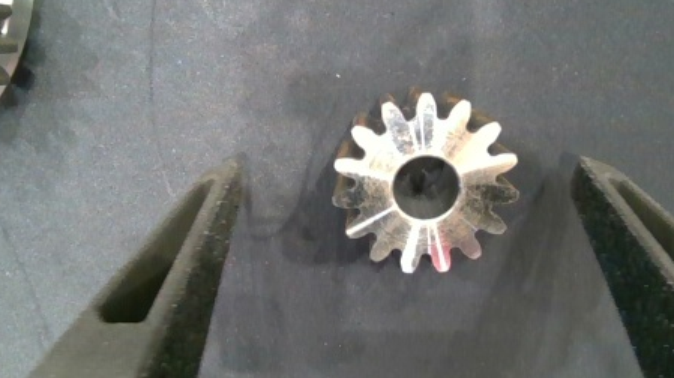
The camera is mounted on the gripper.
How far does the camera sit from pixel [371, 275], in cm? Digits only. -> 14.3
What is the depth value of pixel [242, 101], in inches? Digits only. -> 5.2
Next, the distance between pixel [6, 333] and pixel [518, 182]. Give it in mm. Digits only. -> 162
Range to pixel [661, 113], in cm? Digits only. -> 12.4
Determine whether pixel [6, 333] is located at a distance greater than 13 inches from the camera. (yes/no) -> no
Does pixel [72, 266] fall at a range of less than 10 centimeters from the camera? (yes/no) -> no
